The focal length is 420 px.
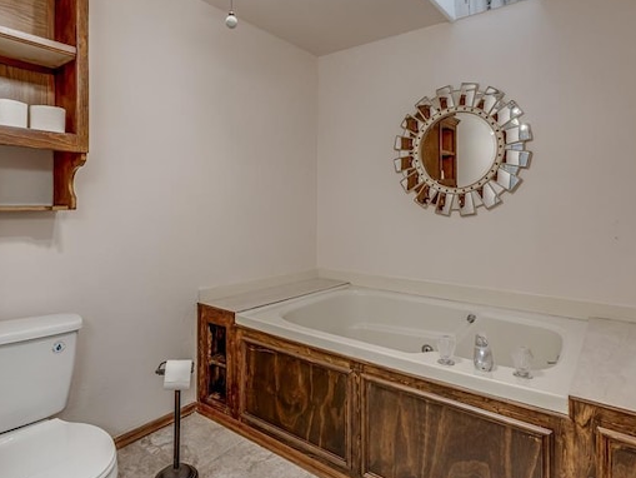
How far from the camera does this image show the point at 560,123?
7.72 feet

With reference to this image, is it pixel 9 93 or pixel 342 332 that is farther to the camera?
pixel 342 332

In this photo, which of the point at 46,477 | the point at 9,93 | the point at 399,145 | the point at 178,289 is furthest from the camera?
the point at 399,145

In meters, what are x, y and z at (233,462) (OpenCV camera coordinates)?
(-0.42, 1.11, 2.13)

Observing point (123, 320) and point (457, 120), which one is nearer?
point (123, 320)

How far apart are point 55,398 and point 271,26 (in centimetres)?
251

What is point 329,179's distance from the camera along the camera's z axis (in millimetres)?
3396

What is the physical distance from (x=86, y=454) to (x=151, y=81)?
1805 millimetres

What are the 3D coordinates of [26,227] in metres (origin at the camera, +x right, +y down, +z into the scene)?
(-1.30, -0.05, 1.83)

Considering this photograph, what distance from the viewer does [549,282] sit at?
96.9 inches

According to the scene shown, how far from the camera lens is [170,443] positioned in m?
2.27

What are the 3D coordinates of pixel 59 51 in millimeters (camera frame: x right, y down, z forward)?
(-1066, -770, 1651)

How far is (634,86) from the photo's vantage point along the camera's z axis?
2144 mm

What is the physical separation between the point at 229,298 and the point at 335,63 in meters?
2.02

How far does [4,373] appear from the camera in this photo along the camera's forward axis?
5.16ft

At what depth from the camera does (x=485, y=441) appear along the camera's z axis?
1581mm

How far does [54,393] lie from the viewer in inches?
67.6

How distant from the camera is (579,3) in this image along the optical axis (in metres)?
2.25

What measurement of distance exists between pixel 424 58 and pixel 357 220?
1.26 m

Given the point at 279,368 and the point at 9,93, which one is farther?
the point at 279,368

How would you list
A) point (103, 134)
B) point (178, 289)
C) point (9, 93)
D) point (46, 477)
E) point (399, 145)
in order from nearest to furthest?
1. point (46, 477)
2. point (9, 93)
3. point (103, 134)
4. point (178, 289)
5. point (399, 145)

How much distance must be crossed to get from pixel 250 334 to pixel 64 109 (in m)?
1.43

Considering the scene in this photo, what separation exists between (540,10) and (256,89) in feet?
5.93
